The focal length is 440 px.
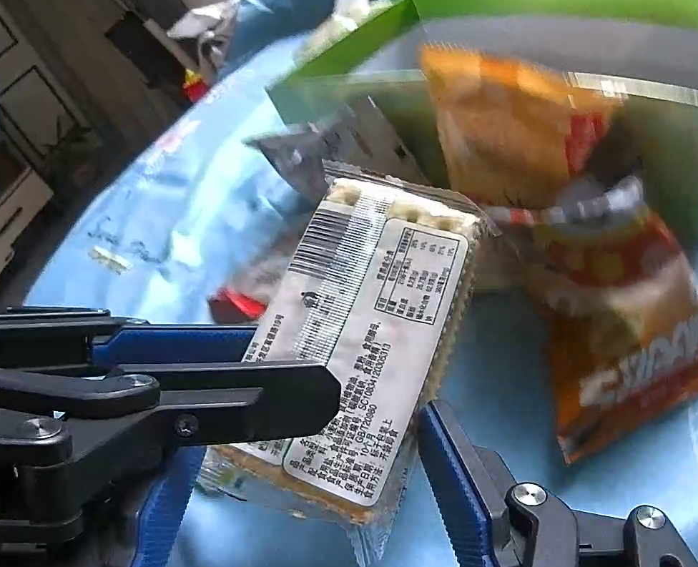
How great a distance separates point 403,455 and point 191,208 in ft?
0.96

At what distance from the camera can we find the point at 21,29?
5.345 feet

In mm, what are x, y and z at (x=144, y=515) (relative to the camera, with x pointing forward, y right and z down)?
(67, -37, 43)

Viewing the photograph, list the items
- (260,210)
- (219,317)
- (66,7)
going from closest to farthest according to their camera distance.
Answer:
(219,317), (260,210), (66,7)

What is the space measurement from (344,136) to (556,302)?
0.439 feet

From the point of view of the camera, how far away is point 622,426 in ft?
0.38

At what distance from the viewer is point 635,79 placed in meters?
0.25

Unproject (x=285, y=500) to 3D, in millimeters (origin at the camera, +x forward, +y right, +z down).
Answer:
(111, -17, 60)

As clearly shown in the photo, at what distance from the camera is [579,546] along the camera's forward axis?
0.213 feet

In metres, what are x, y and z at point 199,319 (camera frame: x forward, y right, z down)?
(0.247, -0.087, 0.021)

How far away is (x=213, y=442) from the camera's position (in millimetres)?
86

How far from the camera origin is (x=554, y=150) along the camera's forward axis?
0.15 m

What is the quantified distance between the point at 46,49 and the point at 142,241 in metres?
2.33

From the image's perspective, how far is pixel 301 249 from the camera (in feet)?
0.47

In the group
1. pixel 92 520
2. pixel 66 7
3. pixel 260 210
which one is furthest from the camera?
pixel 66 7

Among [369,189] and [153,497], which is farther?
[369,189]

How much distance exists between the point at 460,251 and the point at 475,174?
66 mm

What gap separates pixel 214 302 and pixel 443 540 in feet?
0.57

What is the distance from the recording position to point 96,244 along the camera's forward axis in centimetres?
39.4

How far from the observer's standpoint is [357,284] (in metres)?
0.13

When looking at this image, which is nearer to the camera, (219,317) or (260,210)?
(219,317)

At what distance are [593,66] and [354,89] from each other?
212 millimetres

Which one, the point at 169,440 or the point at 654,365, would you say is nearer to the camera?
the point at 169,440
